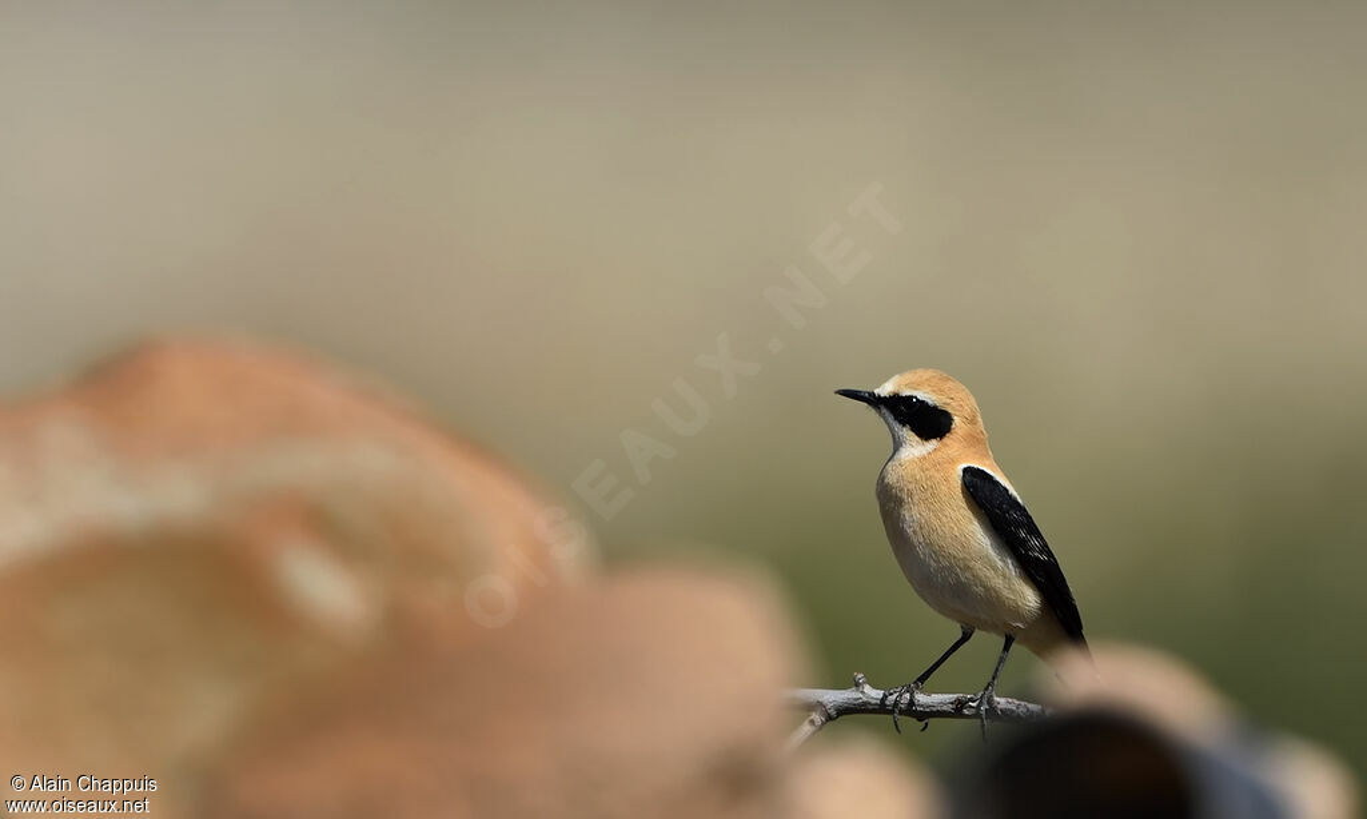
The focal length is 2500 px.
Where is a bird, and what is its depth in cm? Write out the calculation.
Position in the image: (964, 530)
Edge pixels: (901, 374), (985, 735)
Size in the image = sqrt((985 - 901)**2 + (735 - 374)**2) = 371 px
Actual size ~ 12.4 cm
Distance = focal length * actual size / size in the image = 2500 * 12.4 / 371 = 83.6 cm
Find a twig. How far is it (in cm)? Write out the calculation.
Position in the image: (911, 710)
Edge pixels: (790, 704), (1047, 710)
Size in the image = sqrt((1047 - 790)**2 + (710 - 704)**2) = 257 px
Actual size ~ 6.6 cm
Distance = focal length * actual size / size in the image = 2500 * 6.6 / 257 = 64.2 cm
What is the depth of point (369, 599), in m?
0.441
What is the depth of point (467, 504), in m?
0.444
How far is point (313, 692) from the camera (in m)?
0.438
